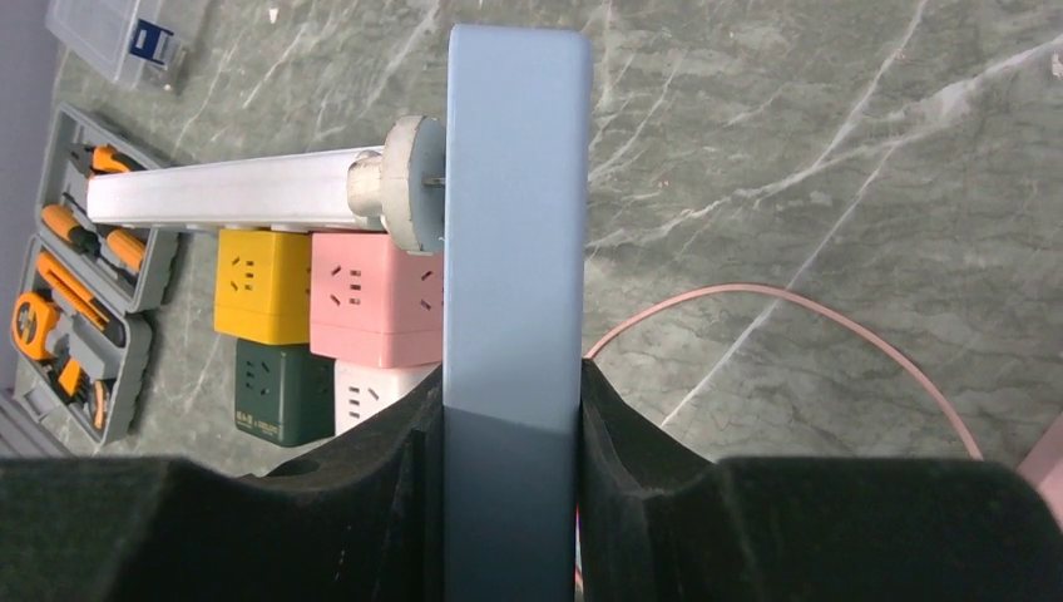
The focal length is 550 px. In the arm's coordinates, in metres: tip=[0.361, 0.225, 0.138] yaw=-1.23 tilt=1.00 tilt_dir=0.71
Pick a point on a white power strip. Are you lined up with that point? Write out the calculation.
White power strip: pixel (366, 383)
Spot straight below the gripper: (658, 344)
Offset right in the picture ≈ -0.097 m
Offset up in the picture ≈ -0.014 m
Picture right, in the arm's axes = (cos(yaw), sin(yaw)) = (cos(-1.23), sin(-1.23)) = (0.334, -0.942)
Picture up, in the arm's axes = (-sin(yaw), cos(yaw)) = (0.942, 0.334)
Move = offset right × picture right + offset up × picture up = -0.097 × (0.334, -0.942) + (-0.014) × (0.942, 0.334) = (-0.046, 0.087) m
Goal = tip + move = (0.361, 0.225) + (-0.046, 0.087) = (0.315, 0.312) m
Distance to move = √((-0.046)² + 0.087²) = 0.098 m
Lined up (within 0.02 m)? 0.098 ≥ 0.02, so no
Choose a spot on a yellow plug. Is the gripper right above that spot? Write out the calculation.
Yellow plug: pixel (263, 257)
Spot straight below the gripper: (658, 344)
Offset right in the picture ≈ -0.153 m
Offset up in the picture ≈ 0.041 m
Picture right, in the arm's axes = (cos(yaw), sin(yaw)) = (cos(-1.23), sin(-1.23)) = (0.334, -0.942)
Picture up, in the arm's axes = (-sin(yaw), cos(yaw)) = (0.942, 0.334)
Move = offset right × picture right + offset up × picture up = -0.153 × (0.334, -0.942) + 0.041 × (0.942, 0.334) = (-0.012, 0.158) m
Goal = tip + move = (0.361, 0.225) + (-0.012, 0.158) = (0.349, 0.383) m
Distance to move = √((-0.012)² + 0.158²) = 0.158 m
Lined up (within 0.02 m)? 0.158 ≥ 0.02, so no
